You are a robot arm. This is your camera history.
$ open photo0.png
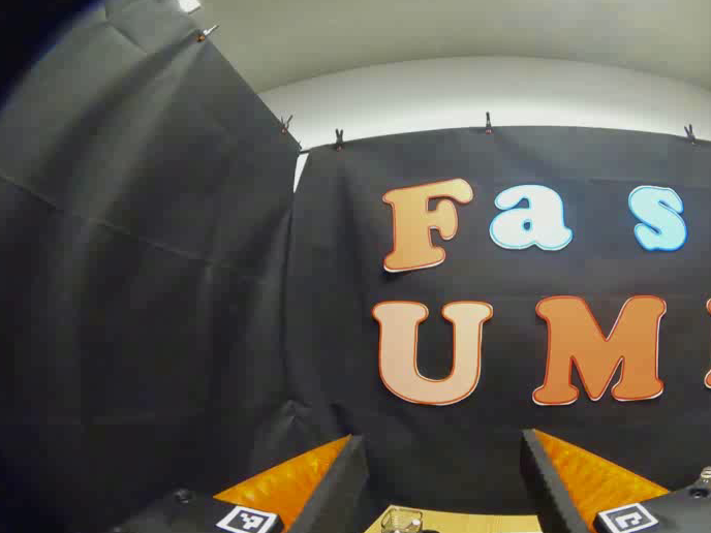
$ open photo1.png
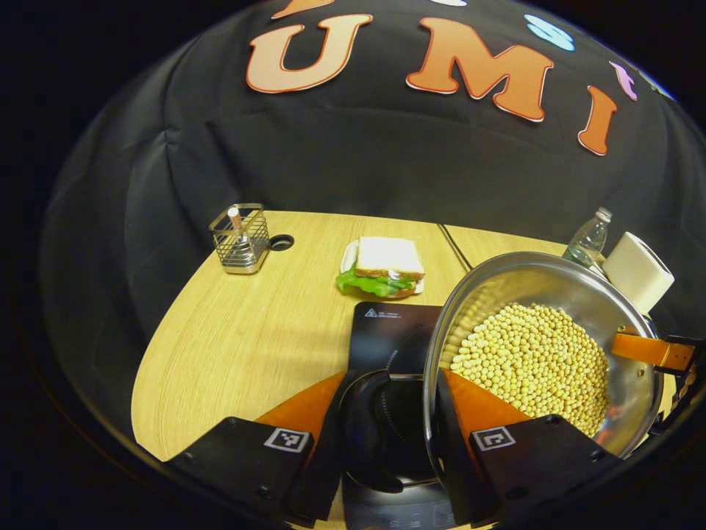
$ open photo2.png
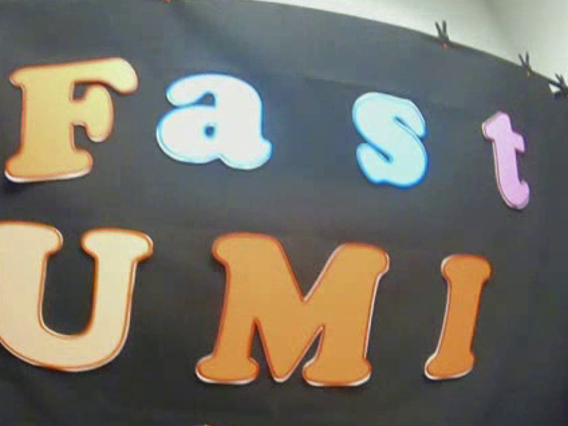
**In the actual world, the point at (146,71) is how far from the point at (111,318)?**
55.4 centimetres

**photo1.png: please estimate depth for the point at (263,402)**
19.0 centimetres

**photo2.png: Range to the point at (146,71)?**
79.9 centimetres

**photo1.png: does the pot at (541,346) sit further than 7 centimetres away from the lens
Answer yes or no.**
yes

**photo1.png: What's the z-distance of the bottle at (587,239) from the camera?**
22.6 centimetres

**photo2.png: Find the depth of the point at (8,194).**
67.2 centimetres

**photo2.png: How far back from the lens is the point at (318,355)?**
76.9 centimetres

